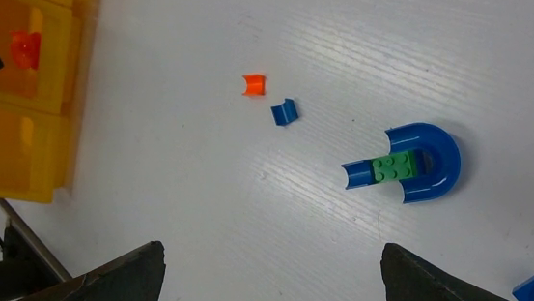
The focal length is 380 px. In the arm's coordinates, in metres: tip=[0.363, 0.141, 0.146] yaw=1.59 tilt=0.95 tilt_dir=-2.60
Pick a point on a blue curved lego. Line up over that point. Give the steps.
Blue curved lego: pixel (435, 165)
Spot straight below the gripper: (392, 215)
Gap right in the image ≈ 0.030 m
Gap up in the image ≈ 0.034 m
Image right, in the arm's axes = (cos(yaw), sin(yaw)) = (cos(1.59), sin(1.59)) = (-0.019, 1.000)
Image up, in the arm's axes = (-sin(yaw), cos(yaw)) = (-1.000, -0.019)
Move = gap right * image right + gap up * image up = 0.030 * (-0.019, 1.000) + 0.034 * (-1.000, -0.019) = (-0.035, 0.029) m
Target = tip + move = (0.363, 0.141) + (-0.035, 0.029) = (0.328, 0.170) m
Distance to move = sqrt((-0.035)^2 + 0.029^2) = 0.045 m
Lined up before moving (within 0.02 m)? 0.045 >= 0.02, so no
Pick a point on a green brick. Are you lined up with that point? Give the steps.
Green brick: pixel (393, 167)
Spot straight below the gripper: (392, 215)
Gap right in the image ≈ 0.011 m
Gap up in the image ≈ 0.033 m
Image right, in the arm's axes = (cos(yaw), sin(yaw)) = (cos(1.59), sin(1.59)) = (-0.019, 1.000)
Image up, in the arm's axes = (-sin(yaw), cos(yaw)) = (-1.000, -0.019)
Move = gap right * image right + gap up * image up = 0.011 * (-0.019, 1.000) + 0.033 * (-1.000, -0.019) = (-0.033, 0.010) m
Target = tip + move = (0.363, 0.141) + (-0.033, 0.010) = (0.330, 0.151) m
Distance to move = sqrt((-0.033)^2 + 0.010^2) = 0.034 m
Lined up (within 0.02 m)? 0.034 >= 0.02, so no
